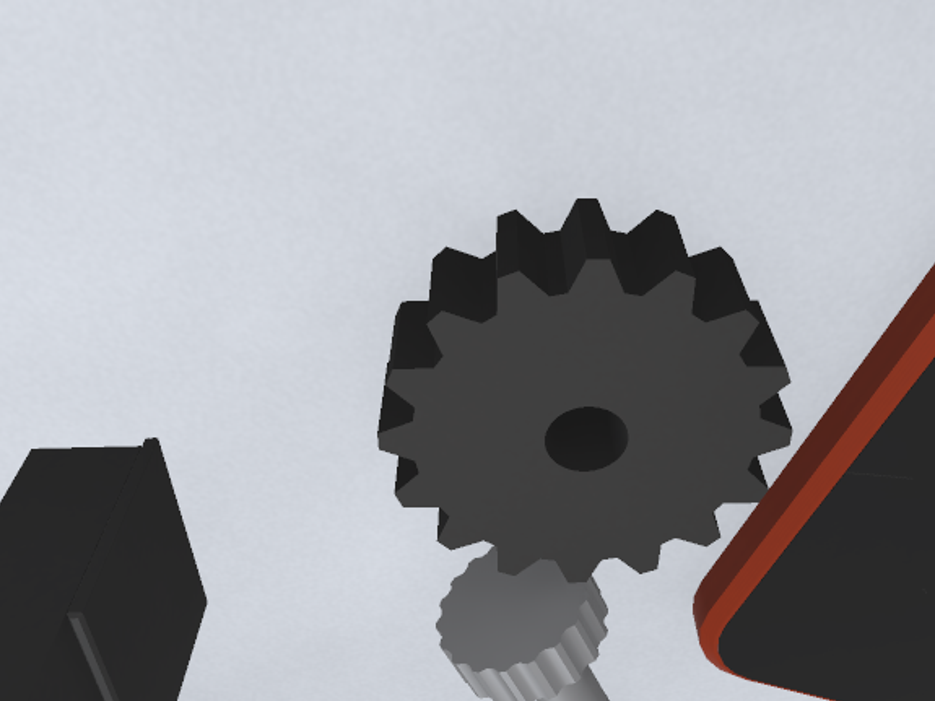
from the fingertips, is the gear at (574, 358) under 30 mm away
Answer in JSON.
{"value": true}
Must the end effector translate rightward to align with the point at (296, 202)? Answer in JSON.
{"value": false}
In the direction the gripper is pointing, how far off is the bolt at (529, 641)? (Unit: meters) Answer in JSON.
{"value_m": 0.005}
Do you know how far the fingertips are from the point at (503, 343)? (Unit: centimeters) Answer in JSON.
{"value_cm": 2.0}
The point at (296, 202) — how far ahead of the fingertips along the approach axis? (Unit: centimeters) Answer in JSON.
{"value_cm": 2.2}
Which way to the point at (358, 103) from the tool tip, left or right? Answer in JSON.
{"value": "left"}
